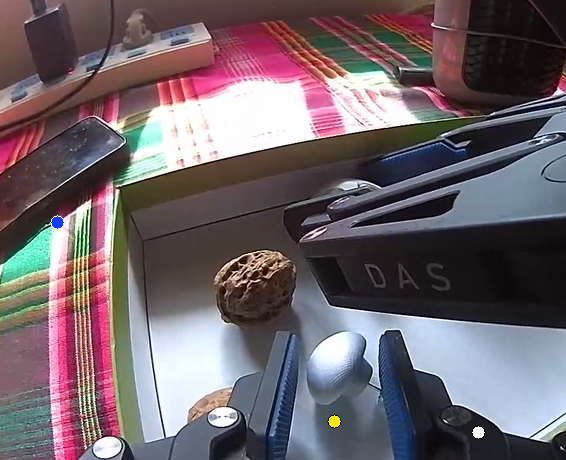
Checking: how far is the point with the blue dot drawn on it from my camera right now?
19.7 cm
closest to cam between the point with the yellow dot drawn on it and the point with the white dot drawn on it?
The point with the white dot drawn on it
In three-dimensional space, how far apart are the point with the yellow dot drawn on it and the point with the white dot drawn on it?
6.3 cm
